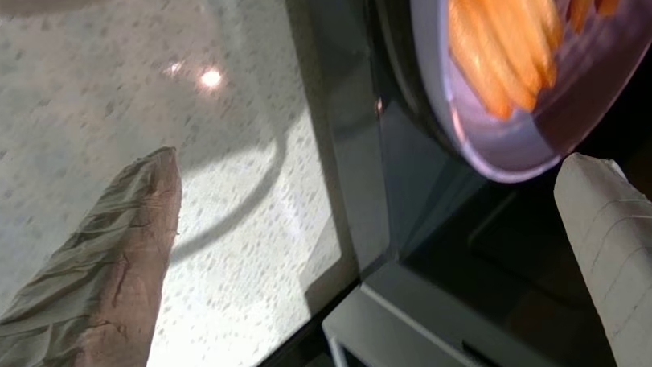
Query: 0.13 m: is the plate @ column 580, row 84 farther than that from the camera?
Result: yes
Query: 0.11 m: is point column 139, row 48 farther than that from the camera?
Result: yes
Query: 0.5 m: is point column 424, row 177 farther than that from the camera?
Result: no
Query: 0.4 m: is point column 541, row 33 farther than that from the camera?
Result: no
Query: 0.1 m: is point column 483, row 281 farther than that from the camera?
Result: yes
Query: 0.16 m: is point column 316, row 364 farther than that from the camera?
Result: yes
